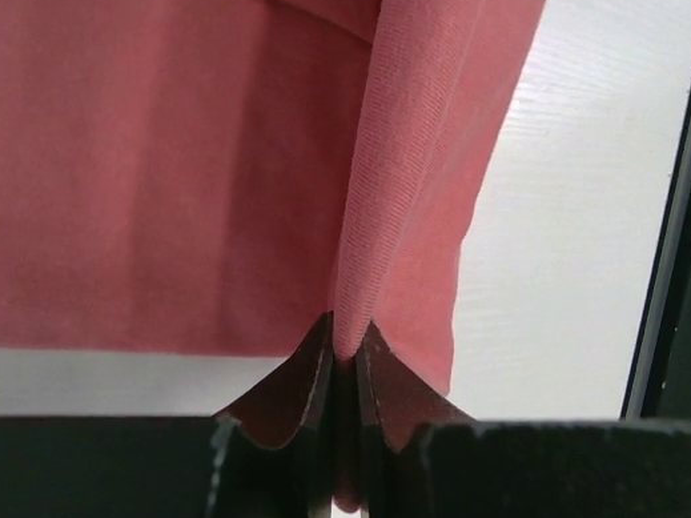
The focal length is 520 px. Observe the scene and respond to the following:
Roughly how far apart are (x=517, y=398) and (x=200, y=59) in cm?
20.9

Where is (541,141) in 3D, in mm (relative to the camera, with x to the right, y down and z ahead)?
(86, -52, 231)

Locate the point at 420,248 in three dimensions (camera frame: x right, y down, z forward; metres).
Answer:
(0.027, -0.004, 0.196)

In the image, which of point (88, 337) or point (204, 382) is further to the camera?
point (204, 382)

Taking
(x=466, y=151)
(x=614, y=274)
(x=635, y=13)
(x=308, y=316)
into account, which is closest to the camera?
(x=308, y=316)

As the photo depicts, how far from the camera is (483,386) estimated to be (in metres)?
0.245

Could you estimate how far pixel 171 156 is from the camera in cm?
15.4

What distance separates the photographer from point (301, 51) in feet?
0.540

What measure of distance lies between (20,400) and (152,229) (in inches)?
2.52

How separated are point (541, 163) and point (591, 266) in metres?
0.069

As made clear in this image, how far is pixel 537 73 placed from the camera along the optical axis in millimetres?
222

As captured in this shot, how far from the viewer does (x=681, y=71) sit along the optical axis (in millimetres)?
269

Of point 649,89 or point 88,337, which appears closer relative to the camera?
point 88,337

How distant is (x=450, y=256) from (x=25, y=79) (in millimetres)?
151

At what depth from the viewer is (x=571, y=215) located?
0.823ft

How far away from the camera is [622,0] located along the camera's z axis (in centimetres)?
23.8

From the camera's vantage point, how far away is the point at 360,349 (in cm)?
11.3

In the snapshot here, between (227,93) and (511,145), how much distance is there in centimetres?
12.5

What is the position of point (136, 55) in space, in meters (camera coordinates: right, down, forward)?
(-0.058, -0.056, 0.144)

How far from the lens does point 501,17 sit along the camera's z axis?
0.197m

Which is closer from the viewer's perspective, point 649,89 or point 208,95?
point 208,95

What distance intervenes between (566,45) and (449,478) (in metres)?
0.240

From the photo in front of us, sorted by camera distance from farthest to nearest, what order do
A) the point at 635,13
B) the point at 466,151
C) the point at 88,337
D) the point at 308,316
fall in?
the point at 635,13 > the point at 466,151 > the point at 308,316 > the point at 88,337
